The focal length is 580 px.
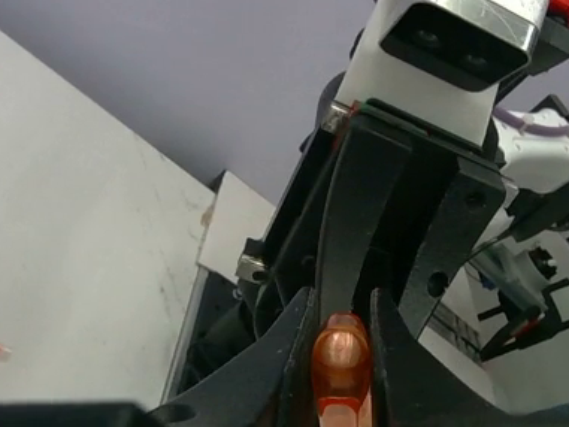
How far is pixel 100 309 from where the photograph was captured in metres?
0.531

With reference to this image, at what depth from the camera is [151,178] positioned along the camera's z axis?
0.702 m

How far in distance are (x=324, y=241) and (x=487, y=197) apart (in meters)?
0.059

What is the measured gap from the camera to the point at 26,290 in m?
0.493

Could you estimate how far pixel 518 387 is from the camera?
2551mm

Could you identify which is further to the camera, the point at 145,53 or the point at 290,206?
the point at 145,53

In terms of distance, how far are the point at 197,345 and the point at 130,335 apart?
0.199 feet

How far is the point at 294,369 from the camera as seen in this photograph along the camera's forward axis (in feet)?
0.316

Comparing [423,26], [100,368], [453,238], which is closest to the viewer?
[423,26]

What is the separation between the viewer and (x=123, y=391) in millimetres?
494

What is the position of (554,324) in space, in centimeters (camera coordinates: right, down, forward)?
(86.0, 35.5, 174.7)

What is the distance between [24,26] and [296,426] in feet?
2.392

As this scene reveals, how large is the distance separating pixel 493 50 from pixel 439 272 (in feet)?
0.257

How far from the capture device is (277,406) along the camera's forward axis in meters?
0.079

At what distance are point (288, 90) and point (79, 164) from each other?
259mm

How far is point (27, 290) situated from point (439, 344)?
2.264ft

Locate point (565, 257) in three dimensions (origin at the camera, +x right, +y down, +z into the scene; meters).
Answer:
(0.417, 0.065, 0.816)

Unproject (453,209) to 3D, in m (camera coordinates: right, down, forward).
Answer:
(0.059, -0.001, 0.199)

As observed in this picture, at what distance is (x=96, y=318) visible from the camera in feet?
1.715

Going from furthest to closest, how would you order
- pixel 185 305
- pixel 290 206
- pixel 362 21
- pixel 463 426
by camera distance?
1. pixel 362 21
2. pixel 185 305
3. pixel 290 206
4. pixel 463 426

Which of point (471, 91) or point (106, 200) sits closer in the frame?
point (471, 91)

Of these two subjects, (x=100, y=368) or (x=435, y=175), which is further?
(x=100, y=368)

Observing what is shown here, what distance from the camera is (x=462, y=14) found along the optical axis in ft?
0.540
